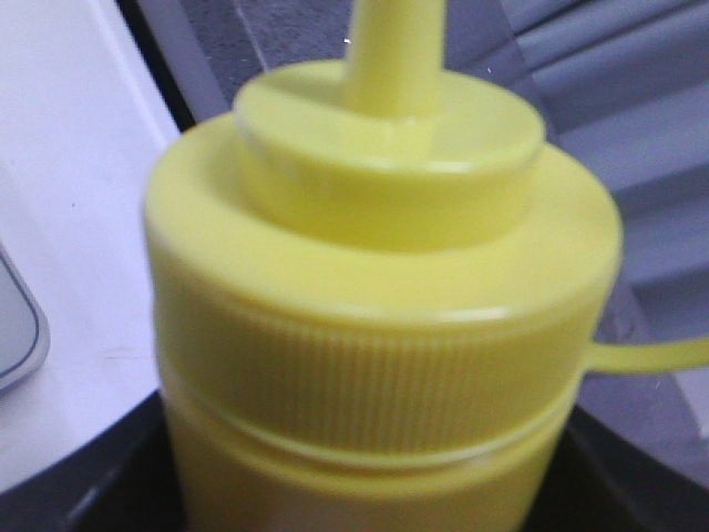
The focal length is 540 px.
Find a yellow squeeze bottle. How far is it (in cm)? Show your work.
Pixel: (384, 266)
Endpoints: (152, 266), (617, 266)
Span in pixels = 617 - 152 = 465 px
True span ≈ 5.3 cm
Distance = focal length · true span / span in pixels = 540 · 5.3 / 465 = 6.2 cm
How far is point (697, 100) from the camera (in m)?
0.793
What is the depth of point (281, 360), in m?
0.054
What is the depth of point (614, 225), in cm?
6.9
